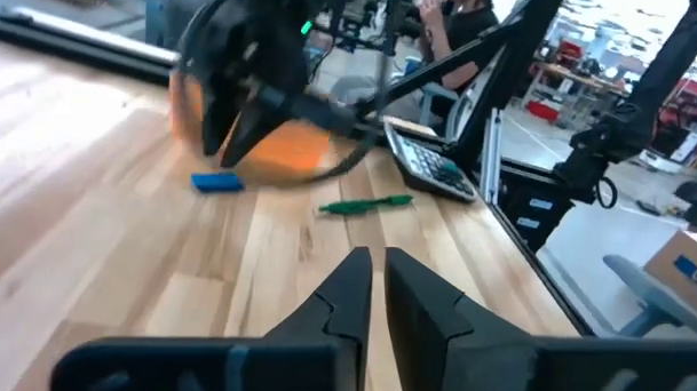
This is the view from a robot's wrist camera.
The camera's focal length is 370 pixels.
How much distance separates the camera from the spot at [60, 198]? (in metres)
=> Approximately 0.287 metres
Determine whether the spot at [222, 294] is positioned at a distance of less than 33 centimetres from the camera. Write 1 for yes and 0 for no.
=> 1
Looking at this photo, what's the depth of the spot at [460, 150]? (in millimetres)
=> Approximately 620 millimetres
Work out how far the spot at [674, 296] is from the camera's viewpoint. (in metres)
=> Approximately 0.656 metres
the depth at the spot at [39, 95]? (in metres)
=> Approximately 0.410 metres
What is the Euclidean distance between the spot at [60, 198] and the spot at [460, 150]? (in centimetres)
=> Approximately 53.6 centimetres
